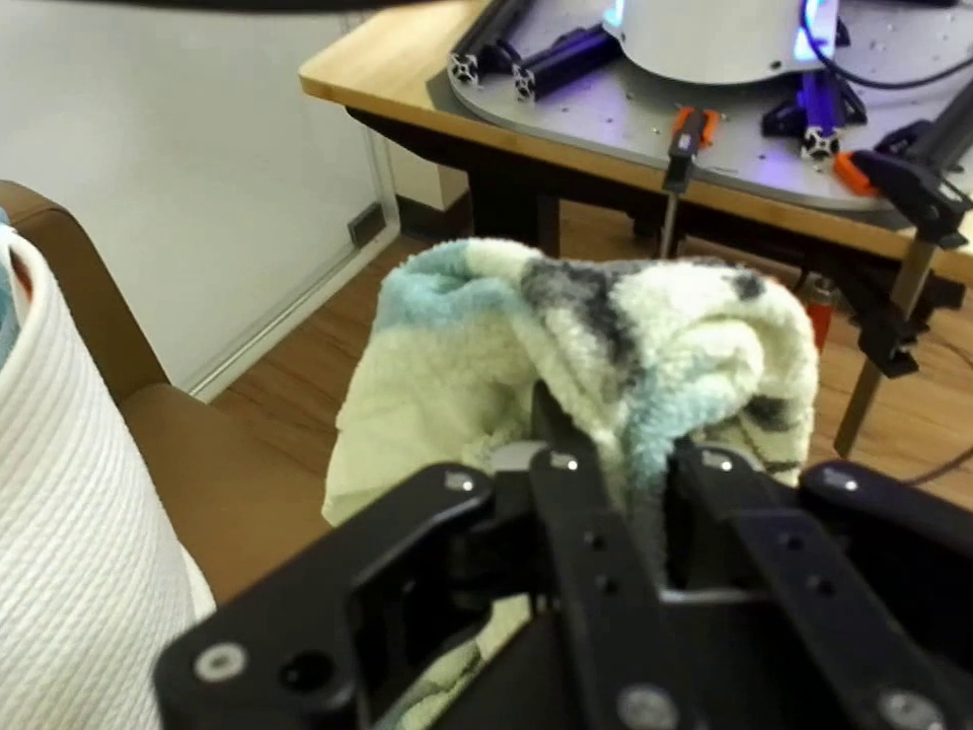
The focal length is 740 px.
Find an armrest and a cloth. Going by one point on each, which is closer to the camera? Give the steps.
Armrest: at (120, 348), depth ≈ 79.0 cm
Cloth: at (669, 351), depth ≈ 14.0 cm
Depths: 14.0 < 79.0
Closer: cloth
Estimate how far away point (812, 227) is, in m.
0.507
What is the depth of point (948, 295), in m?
0.497
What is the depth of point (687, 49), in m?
0.559
